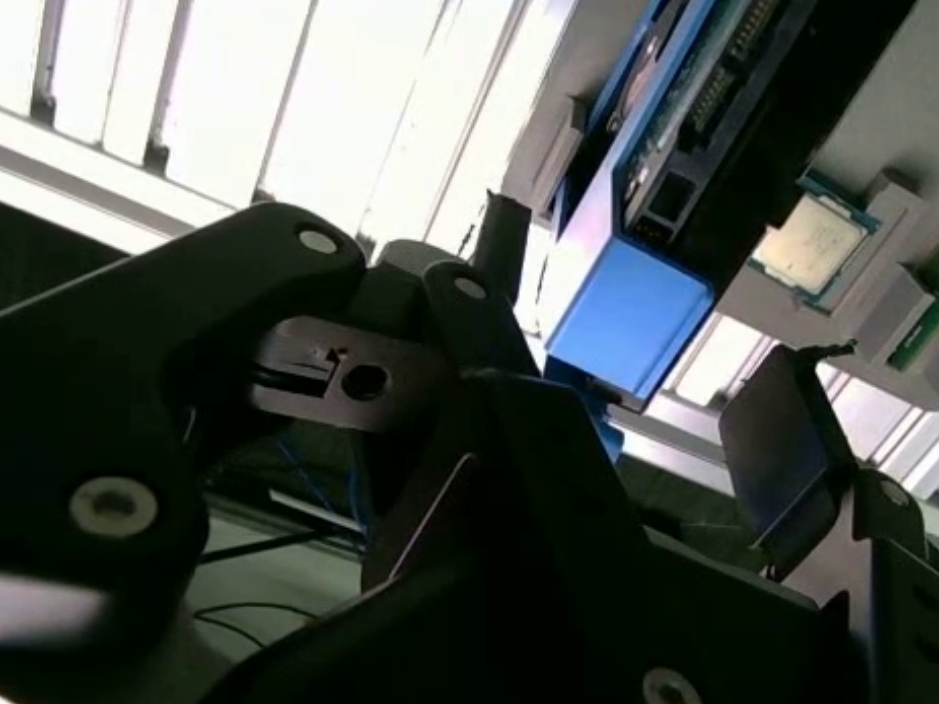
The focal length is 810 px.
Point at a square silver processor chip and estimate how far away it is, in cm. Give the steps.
Position in the image: (802, 254)
Opposite edges: (781, 279), (838, 208)
Size in pixels = √((838 − 781)² + (279 − 208)²) = 91 px
Actual size ≈ 3.1 cm
Depth = focal length × actual size / size in pixels = 810 × 3.1 / 91 = 27.6 cm
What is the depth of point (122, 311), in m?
0.077
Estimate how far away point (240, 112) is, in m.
0.281
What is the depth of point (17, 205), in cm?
29.7
